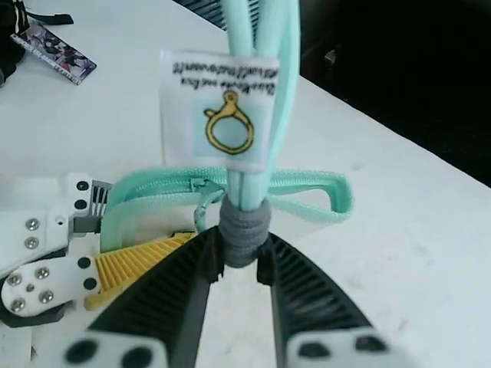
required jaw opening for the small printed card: 38 mm.
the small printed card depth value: 464 mm.
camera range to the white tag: 93 mm.
